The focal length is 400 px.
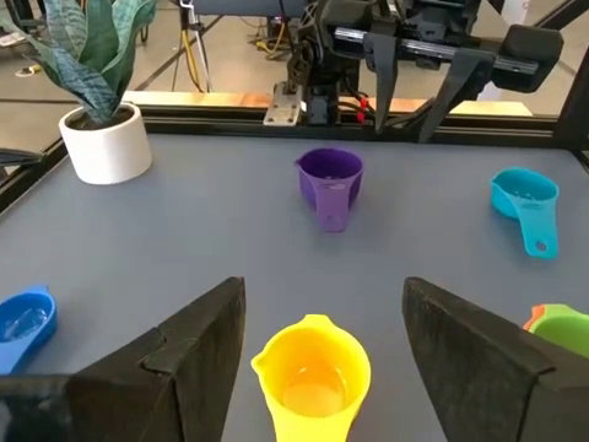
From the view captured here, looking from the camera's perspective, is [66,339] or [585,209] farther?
[585,209]

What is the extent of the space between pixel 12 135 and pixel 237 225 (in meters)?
3.120

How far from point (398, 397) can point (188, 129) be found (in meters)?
0.495

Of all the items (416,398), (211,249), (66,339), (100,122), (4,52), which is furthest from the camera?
(4,52)

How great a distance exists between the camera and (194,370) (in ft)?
0.216

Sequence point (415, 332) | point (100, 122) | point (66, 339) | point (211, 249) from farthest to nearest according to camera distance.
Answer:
point (100, 122) > point (211, 249) > point (66, 339) > point (415, 332)

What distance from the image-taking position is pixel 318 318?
0.283 metres

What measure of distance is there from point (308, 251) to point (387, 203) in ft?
0.409

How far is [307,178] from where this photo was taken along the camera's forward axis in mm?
426

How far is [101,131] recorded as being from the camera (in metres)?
0.471

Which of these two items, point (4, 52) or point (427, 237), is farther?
point (4, 52)

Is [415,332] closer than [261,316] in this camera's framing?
Yes

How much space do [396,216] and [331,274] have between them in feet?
0.395

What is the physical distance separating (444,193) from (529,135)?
0.195m

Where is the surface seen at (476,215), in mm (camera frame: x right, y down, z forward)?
(204, -6, 446)

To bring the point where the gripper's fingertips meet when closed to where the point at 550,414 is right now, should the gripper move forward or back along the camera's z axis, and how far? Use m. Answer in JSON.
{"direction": "back", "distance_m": 0.054}

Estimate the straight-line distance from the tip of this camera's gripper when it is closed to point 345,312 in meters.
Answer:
0.241

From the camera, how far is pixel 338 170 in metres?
0.483

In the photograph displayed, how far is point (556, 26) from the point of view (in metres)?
0.475

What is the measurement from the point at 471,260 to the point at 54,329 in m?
0.382

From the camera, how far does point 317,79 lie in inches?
22.01

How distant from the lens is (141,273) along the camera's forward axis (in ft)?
1.246

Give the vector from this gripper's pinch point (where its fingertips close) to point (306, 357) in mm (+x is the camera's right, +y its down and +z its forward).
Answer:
(0, 77, 173)

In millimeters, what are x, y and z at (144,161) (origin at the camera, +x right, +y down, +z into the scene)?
(-201, -79, 529)

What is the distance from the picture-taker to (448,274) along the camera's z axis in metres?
0.375

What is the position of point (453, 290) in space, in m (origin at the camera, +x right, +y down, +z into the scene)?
(0.143, 0.063, 0.359)

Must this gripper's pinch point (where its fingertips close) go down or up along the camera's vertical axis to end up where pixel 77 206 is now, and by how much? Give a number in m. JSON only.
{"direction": "up", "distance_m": 0.037}
